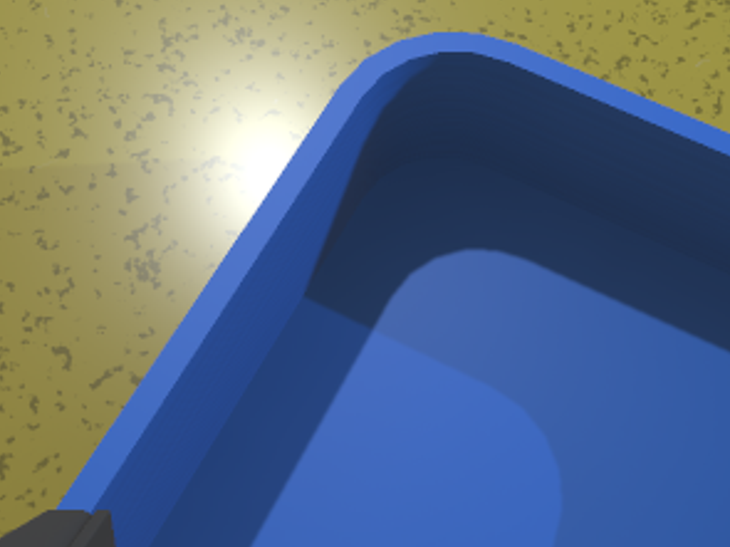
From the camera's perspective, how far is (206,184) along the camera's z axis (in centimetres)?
20.0

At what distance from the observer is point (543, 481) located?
0.548 feet

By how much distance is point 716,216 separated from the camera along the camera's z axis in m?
0.173

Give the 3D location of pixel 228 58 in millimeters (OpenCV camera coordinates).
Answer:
(-32, -51, 216)

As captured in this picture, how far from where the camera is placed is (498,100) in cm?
17.7

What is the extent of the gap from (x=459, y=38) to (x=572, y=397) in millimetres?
73

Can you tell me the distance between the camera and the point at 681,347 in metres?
0.179

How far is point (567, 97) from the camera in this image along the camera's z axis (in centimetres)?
16.7

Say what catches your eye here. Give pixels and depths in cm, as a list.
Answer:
- tray (550, 431): 17.1 cm

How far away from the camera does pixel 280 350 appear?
179 mm

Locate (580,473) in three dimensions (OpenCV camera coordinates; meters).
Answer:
(0.042, 0.039, 0.168)

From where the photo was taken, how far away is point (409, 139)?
19.1 cm
